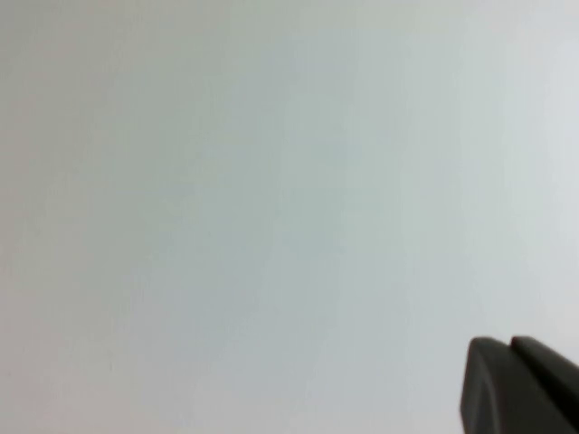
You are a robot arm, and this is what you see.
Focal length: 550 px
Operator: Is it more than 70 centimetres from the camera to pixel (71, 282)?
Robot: no
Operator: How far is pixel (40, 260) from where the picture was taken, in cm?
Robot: 50.3 centimetres
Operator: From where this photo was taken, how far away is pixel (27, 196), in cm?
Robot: 50.8 centimetres
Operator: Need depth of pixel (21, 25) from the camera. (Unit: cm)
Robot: 50.9 centimetres
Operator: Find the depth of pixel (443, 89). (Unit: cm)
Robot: 50.2 centimetres
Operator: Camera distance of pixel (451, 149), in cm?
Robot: 49.7 centimetres
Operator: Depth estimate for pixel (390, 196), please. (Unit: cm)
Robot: 49.5 centimetres
